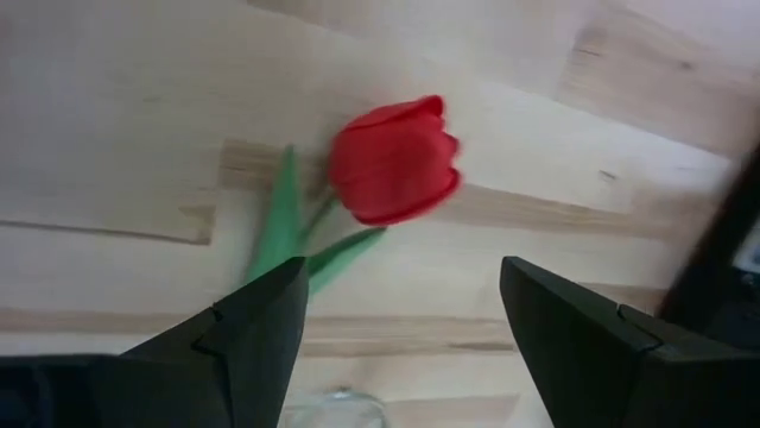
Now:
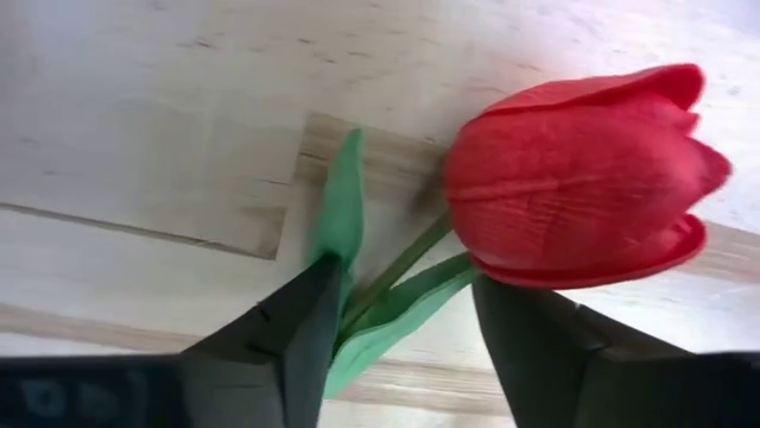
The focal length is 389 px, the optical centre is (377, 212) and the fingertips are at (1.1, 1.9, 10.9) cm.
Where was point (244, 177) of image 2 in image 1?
[183, 187]
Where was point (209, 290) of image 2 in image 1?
[163, 274]
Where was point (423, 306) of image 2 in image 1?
[333, 265]
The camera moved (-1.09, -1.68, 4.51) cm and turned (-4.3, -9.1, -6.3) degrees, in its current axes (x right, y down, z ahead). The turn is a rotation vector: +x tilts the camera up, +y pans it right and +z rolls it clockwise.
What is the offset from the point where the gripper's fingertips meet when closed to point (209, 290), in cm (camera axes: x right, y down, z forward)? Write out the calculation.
In image 1: (163, 274)
Lens distortion: small
With the camera's turn undone = (163, 274) rotated by (4.3, 9.1, 6.3) degrees = (235, 222)
Parallax in y = 222 - 290 = -68 px
Pixels from centre = 222 - 212 = 10 px
Depth = (focal length × move down - pixels from centre × move ahead) / parallax = (389 × (-1.68) - 10 × 4.51) / (-68) = (-653.52 - 45.1) / (-68) = -698.62 / (-68) = 10.3 cm
Right of the camera = (x - centre x) × depth / focal length = (209 - 377) × 10.3 / 389 = -4.4 cm
Down from the camera = (y - centre y) × depth / focal length = (290 - 212) × 10.3 / 389 = 2.1 cm
From the fingertips = (right, down, depth) - fingertips = (-4.4, 2.1, 10.3) - (1.1, 1.9, 10.9) = (-5.5, 0.2, -0.6) cm
Between the fingers? no
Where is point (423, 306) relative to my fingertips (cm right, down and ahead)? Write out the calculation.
In image 1: (333, 265)
Lens distortion: small
With the camera's turn undone = (333, 265) rotated by (4.3, 9.1, 6.3) degrees = (391, 234)
Parallax in y = 234 - 306 = -72 px
Pixels from centre = 234 - 212 = 22 px
Depth = (focal length × move down - pixels from centre × move ahead) / parallax = (389 × (-1.68) - 22 × 4.51) / (-72) = (-653.52 - 99.22) / (-72) = -752.74 / (-72) = 10.5 cm
Right of the camera = (x - centre x) × depth / focal length = (423 - 377) × 10.5 / 389 = 1.2 cm
Down from the camera = (y - centre y) × depth / focal length = (306 - 212) × 10.5 / 389 = 2.5 cm
From the fingertips = (right, down, depth) - fingertips = (1.2, 2.5, 10.5) - (1.1, 1.9, 10.9) = (0.1, 0.6, -0.4) cm
Between the fingers? yes
